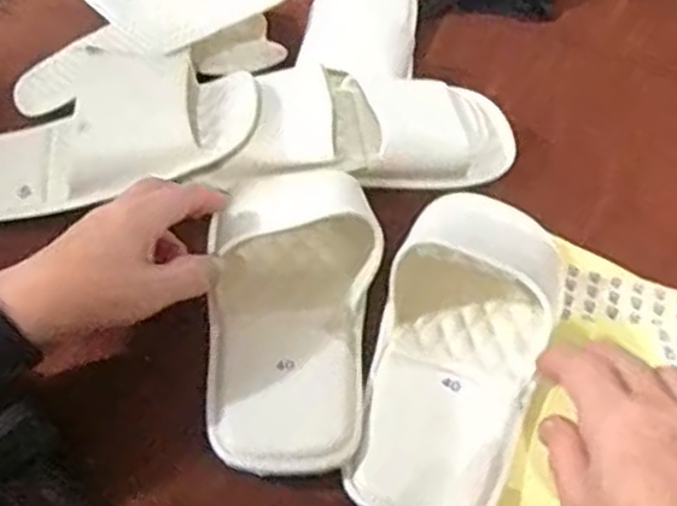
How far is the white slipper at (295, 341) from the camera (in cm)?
48.2
